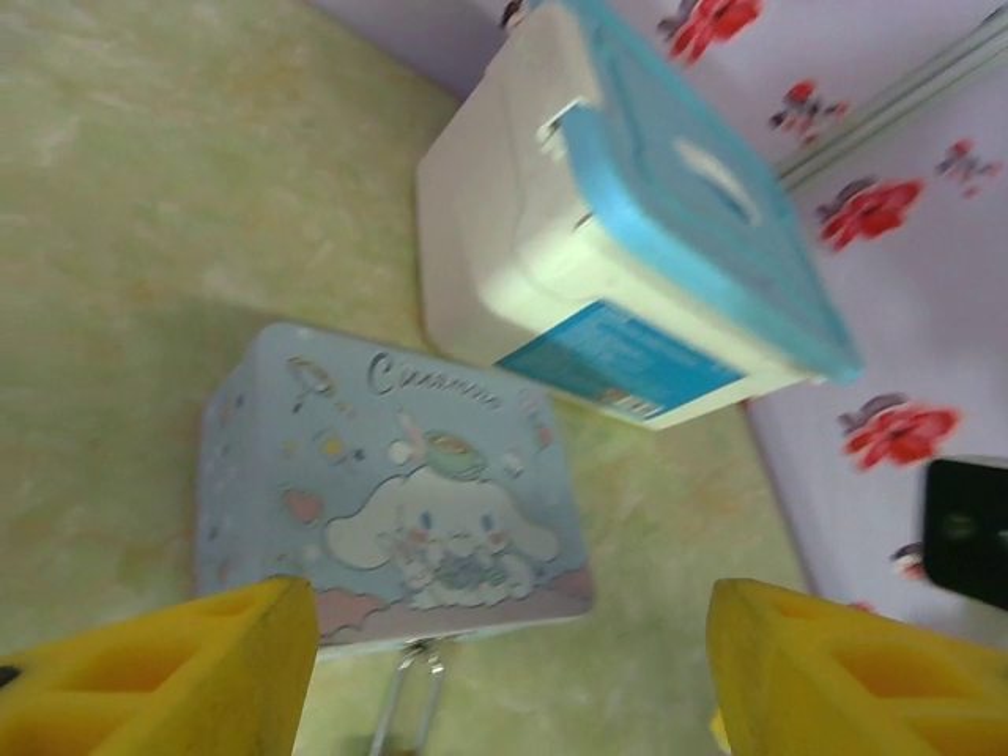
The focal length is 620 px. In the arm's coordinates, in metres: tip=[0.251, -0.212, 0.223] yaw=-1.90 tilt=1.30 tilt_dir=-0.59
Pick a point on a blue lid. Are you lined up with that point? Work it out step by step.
Blue lid: pixel (641, 148)
Spot straight below the gripper: (108, 733)
Offset right in the image ≈ 0.117 m
Offset up in the image ≈ 0.285 m
Image right, in the arm's axes = (cos(yaw), sin(yaw)) = (cos(-1.90), sin(-1.90)) = (-0.323, -0.946)
Image up, in the arm's axes = (-sin(yaw), cos(yaw)) = (0.946, -0.323)
Move = offset right × image right + offset up × image up = 0.117 × (-0.323, -0.946) + 0.285 × (0.946, -0.323) = (0.232, -0.203) m
New position = tip + move = (0.251, -0.212) + (0.232, -0.203) = (0.483, -0.415) m
Length of the move = √(0.232² + (-0.203)²) = 0.308 m
Lined up (within 0.02 m)? 0.308 ≥ 0.02, so no
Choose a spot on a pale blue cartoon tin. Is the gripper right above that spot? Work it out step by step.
Pale blue cartoon tin: pixel (389, 476)
Spot straight below the gripper: (108, 733)
Offset right in the image ≈ 0.053 m
Offset up in the image ≈ 0.094 m
Image right, in the arm's axes = (cos(yaw), sin(yaw)) = (cos(-1.90), sin(-1.90)) = (-0.323, -0.946)
Image up, in the arm's axes = (-sin(yaw), cos(yaw)) = (0.946, -0.323)
Move = offset right × image right + offset up × image up = 0.053 × (-0.323, -0.946) + 0.094 × (0.946, -0.323) = (0.072, -0.080) m
New position = tip + move = (0.251, -0.212) + (0.072, -0.080) = (0.323, -0.292) m
Length of the move = √(0.072² + (-0.080)²) = 0.108 m
Lined up (within 0.02 m)? 0.108 ≥ 0.02, so no
